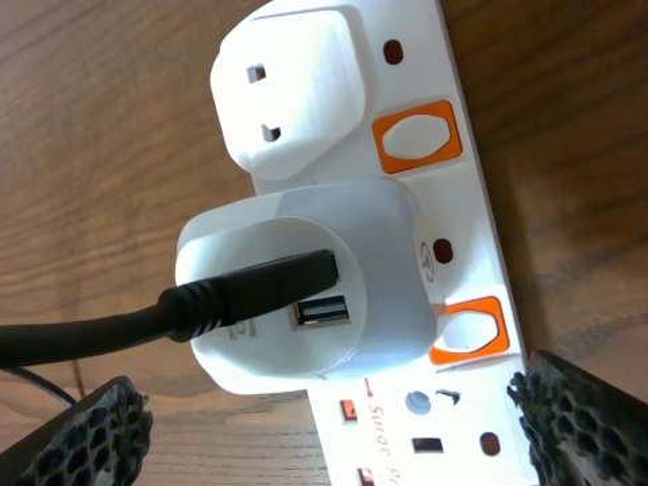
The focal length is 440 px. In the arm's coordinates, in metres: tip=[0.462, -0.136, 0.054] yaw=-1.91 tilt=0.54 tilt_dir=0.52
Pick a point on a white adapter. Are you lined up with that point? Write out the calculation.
White adapter: pixel (361, 330)
Going straight down, the gripper lands at: (327, 390)
Error right in the picture ≈ 0.009 m
Error up in the picture ≈ 0.017 m
Picture right, in the arm's axes = (cos(yaw), sin(yaw)) = (cos(-1.91), sin(-1.91)) = (-0.333, -0.943)
Picture up, in the arm's axes = (-sin(yaw), cos(yaw)) = (0.943, -0.333)
Move = error right * picture right + error up * picture up = 0.009 * (-0.333, -0.943) + 0.017 * (0.943, -0.333) = (0.013, -0.014) m
Target = tip + move = (0.462, -0.136) + (0.013, -0.014) = (0.475, -0.150) m
Length of the move = sqrt(0.013^2 + (-0.014)^2) = 0.019 m
Lined up (within 0.02 m)? 0.019 < 0.02, so yes
